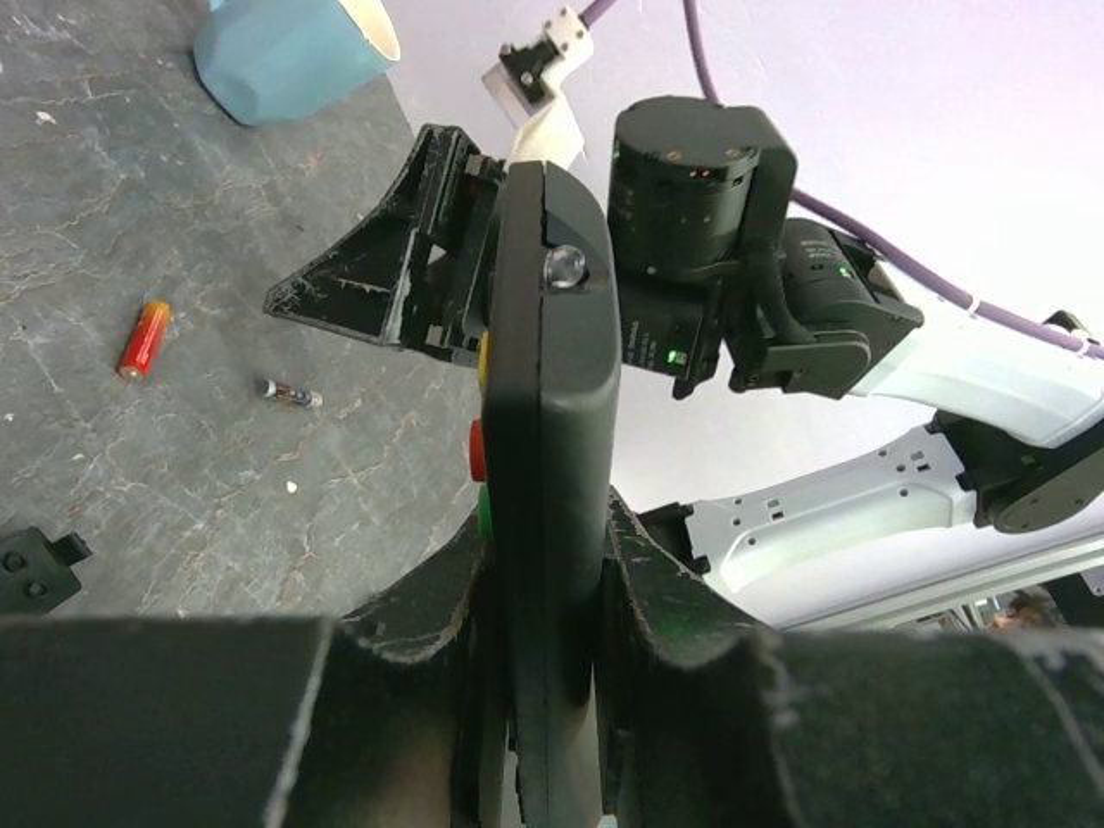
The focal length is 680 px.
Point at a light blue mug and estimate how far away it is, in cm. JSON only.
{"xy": [273, 59], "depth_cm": 40.7}
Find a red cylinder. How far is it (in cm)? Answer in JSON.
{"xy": [140, 354], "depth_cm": 28.9}
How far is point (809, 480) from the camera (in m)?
0.49
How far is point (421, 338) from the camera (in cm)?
31.9
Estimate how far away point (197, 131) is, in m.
0.40
